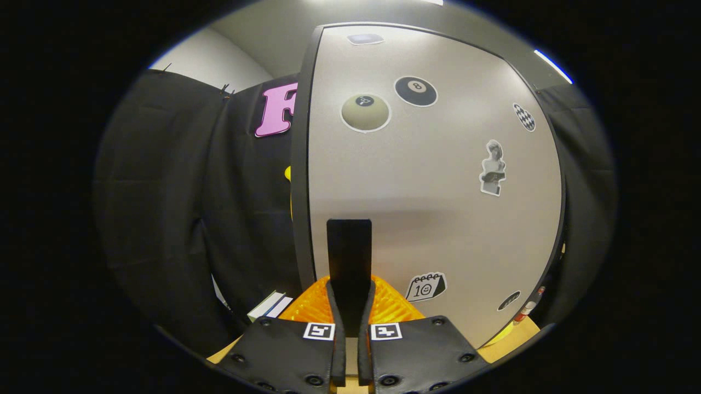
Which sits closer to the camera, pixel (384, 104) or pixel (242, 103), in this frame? Pixel (384, 104)
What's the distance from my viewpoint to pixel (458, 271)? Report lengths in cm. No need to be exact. Approx. 15cm
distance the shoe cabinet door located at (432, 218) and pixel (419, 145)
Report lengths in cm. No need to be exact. Approx. 7cm
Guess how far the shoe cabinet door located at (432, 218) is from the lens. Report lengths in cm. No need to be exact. Approx. 14cm
